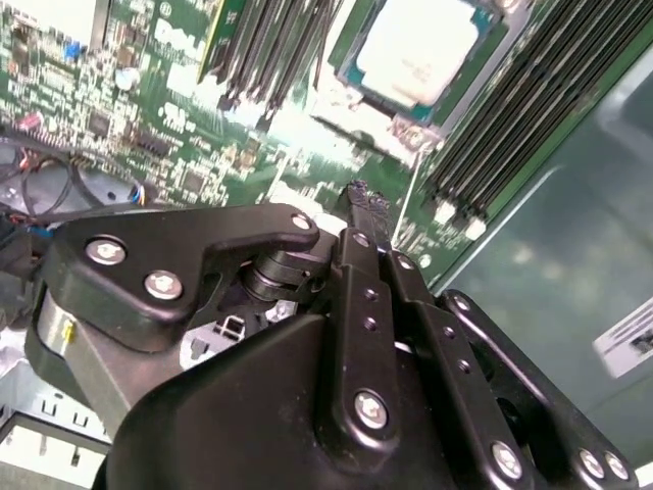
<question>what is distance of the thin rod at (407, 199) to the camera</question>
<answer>around 23.1 cm</answer>
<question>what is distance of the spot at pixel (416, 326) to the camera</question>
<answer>around 9.7 cm</answer>
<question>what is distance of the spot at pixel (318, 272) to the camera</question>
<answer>around 11.3 cm</answer>
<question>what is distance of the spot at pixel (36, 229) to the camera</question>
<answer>around 22.4 cm</answer>
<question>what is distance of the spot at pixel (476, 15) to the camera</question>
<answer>around 17.3 cm</answer>
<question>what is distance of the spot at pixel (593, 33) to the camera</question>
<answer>around 17.6 cm</answer>
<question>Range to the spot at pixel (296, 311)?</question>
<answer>around 11.7 cm</answer>
